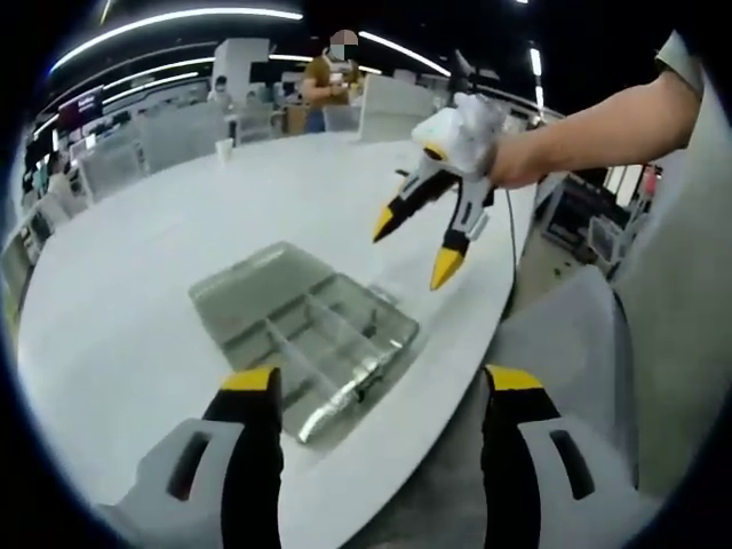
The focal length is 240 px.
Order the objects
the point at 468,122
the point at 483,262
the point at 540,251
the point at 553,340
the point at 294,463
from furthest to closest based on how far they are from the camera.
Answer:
the point at 540,251 > the point at 483,262 > the point at 553,340 > the point at 468,122 > the point at 294,463

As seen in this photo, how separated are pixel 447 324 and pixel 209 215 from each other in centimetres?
50.4

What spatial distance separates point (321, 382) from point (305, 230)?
0.986 feet

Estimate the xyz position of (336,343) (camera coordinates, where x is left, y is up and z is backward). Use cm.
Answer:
(4.4, -8.5, -25.5)

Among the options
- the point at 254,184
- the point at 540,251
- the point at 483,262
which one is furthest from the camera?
the point at 540,251

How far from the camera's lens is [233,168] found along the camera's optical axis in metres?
0.660

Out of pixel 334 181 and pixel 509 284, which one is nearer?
pixel 509 284

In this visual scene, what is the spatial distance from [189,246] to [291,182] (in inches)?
13.18

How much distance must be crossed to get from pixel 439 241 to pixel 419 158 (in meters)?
0.699

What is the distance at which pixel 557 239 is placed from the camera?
2553 millimetres

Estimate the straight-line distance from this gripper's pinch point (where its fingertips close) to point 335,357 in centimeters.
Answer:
13.8

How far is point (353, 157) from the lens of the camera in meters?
0.861

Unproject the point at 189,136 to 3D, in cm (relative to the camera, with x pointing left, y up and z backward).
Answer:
(93.2, 64.1, -80.1)

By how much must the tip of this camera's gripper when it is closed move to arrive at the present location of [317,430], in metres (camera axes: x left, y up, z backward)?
(0.052, -0.101, -0.057)

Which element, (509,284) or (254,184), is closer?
(509,284)

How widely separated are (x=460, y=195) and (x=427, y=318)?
161 millimetres

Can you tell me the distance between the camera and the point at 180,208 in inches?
17.06

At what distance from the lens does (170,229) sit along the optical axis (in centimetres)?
36.9

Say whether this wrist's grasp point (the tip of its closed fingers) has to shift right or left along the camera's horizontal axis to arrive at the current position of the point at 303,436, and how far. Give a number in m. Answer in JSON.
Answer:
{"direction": "left", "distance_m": 0.064}

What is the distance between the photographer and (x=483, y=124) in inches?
7.16

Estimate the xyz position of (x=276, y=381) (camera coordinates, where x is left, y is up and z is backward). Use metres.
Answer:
(0.045, -0.051, -0.093)

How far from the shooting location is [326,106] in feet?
4.152

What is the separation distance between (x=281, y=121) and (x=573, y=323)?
4610mm

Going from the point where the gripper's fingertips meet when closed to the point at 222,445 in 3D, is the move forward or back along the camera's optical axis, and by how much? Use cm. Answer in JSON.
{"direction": "back", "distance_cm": 8.0}

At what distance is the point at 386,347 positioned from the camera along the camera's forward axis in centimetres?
22.2

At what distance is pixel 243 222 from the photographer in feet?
1.370
